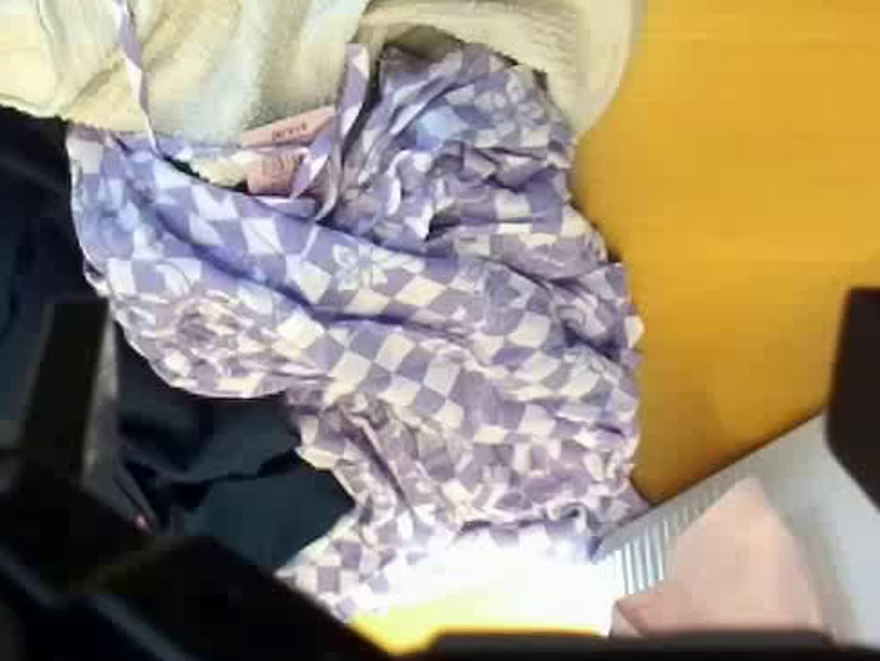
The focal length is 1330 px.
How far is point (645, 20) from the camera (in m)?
0.55
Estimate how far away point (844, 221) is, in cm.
58.6
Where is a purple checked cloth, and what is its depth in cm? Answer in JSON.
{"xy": [399, 296], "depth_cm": 53.9}
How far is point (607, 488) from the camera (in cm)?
63.2
